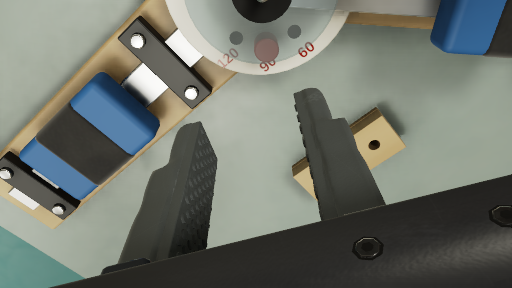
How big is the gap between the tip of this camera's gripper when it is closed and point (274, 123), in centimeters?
9.9

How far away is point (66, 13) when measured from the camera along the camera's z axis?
0.713 feet

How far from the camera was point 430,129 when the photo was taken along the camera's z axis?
25.8 cm

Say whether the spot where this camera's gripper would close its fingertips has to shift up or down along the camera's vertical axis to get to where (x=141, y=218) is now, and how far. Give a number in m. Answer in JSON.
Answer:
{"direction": "down", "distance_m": 0.028}

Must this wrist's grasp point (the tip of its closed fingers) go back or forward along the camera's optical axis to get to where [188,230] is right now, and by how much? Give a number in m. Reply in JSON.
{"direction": "back", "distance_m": 0.047}

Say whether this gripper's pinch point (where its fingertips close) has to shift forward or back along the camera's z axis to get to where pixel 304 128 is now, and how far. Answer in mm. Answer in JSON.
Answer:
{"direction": "back", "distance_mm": 33}

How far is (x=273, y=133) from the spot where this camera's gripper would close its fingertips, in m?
0.103

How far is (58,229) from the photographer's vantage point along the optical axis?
299 mm

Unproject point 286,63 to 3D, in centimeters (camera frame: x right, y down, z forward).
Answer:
(1.6, -4.2, 19.9)

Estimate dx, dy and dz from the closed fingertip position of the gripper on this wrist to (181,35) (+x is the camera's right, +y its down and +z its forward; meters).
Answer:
(-0.038, -0.050, 0.045)

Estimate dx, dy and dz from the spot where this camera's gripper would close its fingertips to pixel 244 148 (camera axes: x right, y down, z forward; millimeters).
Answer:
(-7, 10, 108)

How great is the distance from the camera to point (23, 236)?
0.992 feet

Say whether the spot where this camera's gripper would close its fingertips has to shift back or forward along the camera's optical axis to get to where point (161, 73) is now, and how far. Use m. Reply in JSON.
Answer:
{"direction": "forward", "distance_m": 0.051}

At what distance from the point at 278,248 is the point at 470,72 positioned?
224mm

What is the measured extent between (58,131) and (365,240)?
0.191 meters

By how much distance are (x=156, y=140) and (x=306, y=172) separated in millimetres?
100

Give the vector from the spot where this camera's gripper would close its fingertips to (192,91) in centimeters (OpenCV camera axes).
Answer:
(-3.4, -2.2, 5.3)

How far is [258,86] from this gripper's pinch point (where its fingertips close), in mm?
90

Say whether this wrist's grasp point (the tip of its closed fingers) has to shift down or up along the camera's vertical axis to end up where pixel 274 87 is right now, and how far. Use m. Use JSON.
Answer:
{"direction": "up", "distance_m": 0.029}

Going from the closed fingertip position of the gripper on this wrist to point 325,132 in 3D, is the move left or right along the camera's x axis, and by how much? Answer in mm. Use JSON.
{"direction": "right", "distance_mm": 22}
